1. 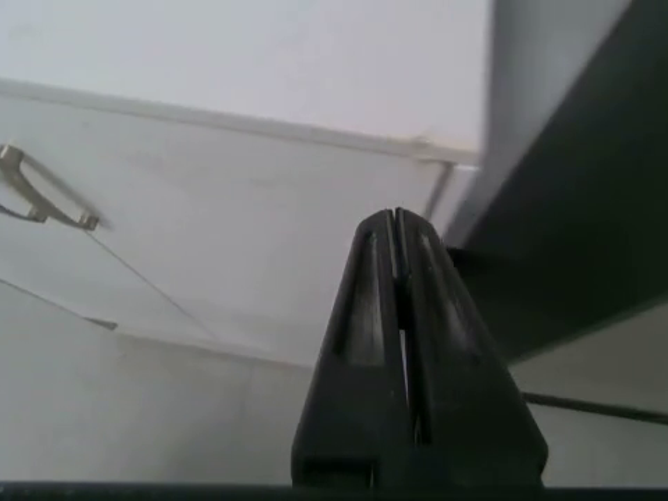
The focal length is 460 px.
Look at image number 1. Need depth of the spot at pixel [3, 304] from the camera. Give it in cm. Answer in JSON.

{"answer_cm": 104.8}

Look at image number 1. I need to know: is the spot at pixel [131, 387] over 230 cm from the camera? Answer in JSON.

{"answer": false}

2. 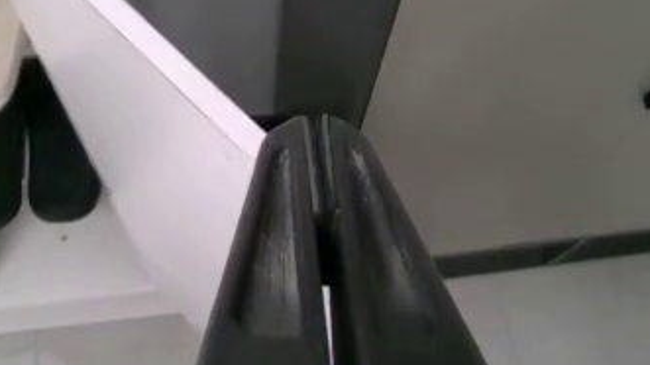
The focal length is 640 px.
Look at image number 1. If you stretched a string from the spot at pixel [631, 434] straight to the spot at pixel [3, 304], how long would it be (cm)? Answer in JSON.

{"answer_cm": 141.9}

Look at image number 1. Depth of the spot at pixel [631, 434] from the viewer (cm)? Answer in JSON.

{"answer_cm": 95.9}

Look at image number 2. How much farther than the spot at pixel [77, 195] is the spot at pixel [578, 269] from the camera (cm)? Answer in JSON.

{"answer_cm": 48.0}

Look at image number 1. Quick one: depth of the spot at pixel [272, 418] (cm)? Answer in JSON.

{"answer_cm": 95.7}

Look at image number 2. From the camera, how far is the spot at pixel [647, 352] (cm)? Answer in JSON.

{"answer_cm": 110.5}

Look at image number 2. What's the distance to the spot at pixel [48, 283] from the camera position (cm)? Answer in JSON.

{"answer_cm": 85.6}

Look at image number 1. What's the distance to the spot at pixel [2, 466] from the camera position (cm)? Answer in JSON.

{"answer_cm": 95.0}

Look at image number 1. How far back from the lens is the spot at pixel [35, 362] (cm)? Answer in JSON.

{"answer_cm": 100.2}

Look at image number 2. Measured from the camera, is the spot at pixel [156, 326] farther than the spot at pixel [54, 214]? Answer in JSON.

{"answer": true}

